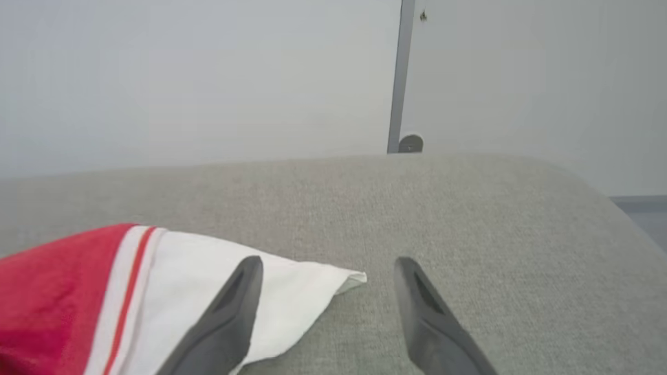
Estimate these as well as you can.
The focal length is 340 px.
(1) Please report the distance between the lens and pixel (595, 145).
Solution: Approximately 65.9 centimeters.
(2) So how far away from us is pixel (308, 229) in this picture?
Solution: Depth: 25.0 centimeters.
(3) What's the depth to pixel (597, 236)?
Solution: Its depth is about 25.5 centimeters.
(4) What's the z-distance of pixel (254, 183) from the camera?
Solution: It's 30.8 centimeters away.
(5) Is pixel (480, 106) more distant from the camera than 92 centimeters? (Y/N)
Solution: N
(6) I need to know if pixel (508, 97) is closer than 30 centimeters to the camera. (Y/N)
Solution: N
